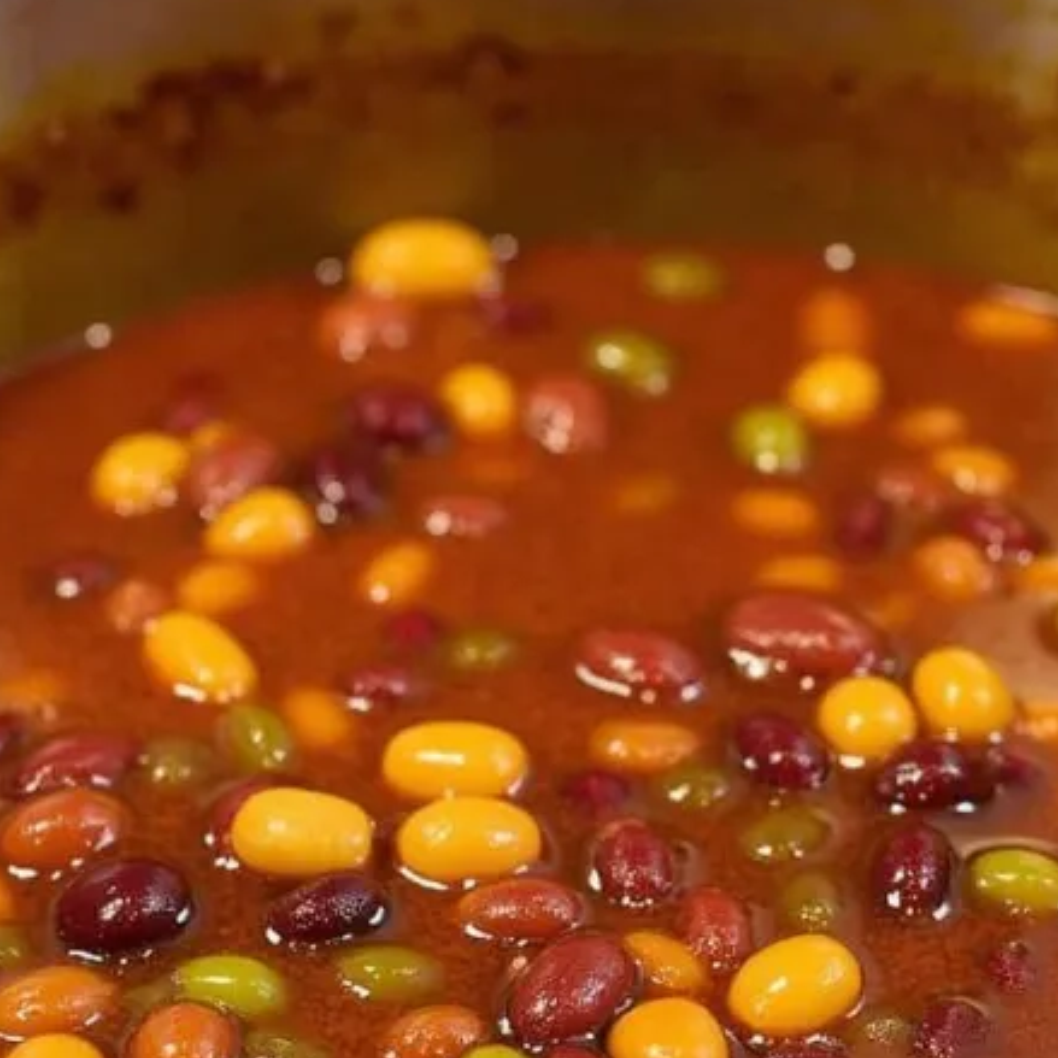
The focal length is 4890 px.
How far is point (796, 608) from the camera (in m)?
0.506
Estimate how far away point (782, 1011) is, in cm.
46.0
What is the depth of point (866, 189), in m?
0.565
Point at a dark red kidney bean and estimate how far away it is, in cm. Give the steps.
Pixel: (798, 637)
Edge pixels: (724, 627), (883, 649)
Apparent size = √((883 - 724)² + (649 - 627)²) = 161 px
Real size ≈ 1.7 cm
Distance = focal length × real size / apparent size = 4890 × 1.7 / 161 = 51.6 cm
